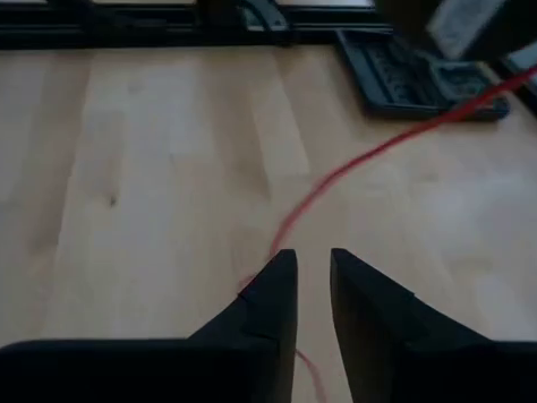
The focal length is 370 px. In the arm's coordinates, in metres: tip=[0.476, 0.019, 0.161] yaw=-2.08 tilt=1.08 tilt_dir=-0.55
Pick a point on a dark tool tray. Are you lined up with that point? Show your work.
Dark tool tray: at (412, 85)
Going straight down, the gripper lands at: (275, 398)
Offset right in the image ≈ 0.158 m
Offset up in the image ≈ 0.331 m
Image right, in the arm's axes = (cos(yaw), sin(yaw)) = (cos(-2.08), sin(-2.08)) = (-0.487, -0.873)
Image up, in the arm's axes = (-sin(yaw), cos(yaw)) = (0.873, -0.487)
Move = offset right × image right + offset up × image up = 0.158 × (-0.487, -0.873) + 0.331 × (0.873, -0.487) = (0.212, -0.299) m
Goal = tip + move = (0.476, 0.019) + (0.212, -0.299) = (0.688, -0.280) m
Length of the move = √(0.212² + (-0.299)²) = 0.367 m
Lined up (within 0.02 m)? 0.367 ≥ 0.02, so no
